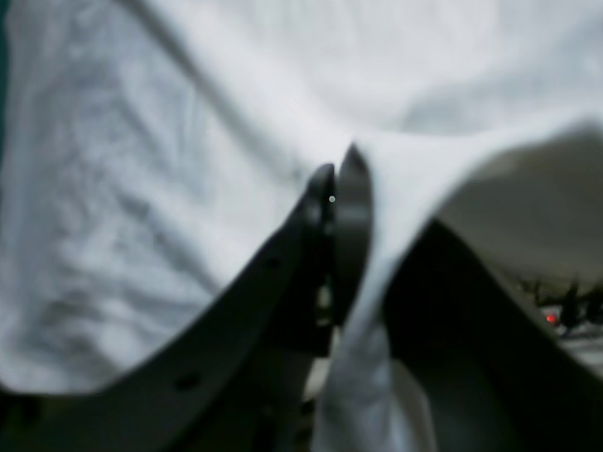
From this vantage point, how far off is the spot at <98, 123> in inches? 14.9 in
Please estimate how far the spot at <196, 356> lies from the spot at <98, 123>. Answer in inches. 14.1 in
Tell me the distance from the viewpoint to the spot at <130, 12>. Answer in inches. 14.7 in
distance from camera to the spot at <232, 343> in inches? 2.6 in
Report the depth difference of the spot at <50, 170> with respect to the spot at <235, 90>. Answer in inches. 5.9 in
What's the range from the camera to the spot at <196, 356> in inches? 2.6 in
